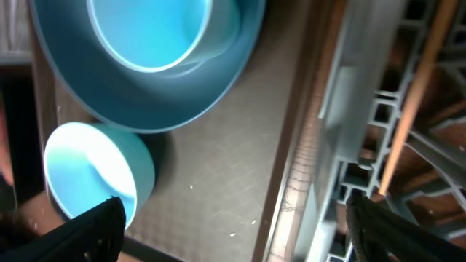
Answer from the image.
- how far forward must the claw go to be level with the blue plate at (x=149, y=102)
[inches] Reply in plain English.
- The blue plate at (x=149, y=102) lies ahead of the gripper tips, along the gripper axis, by 5.5 in.
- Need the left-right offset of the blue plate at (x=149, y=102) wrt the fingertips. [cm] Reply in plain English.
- Relative to the jaws, the side-to-side position of the blue plate at (x=149, y=102) is 7.7 cm to the left.
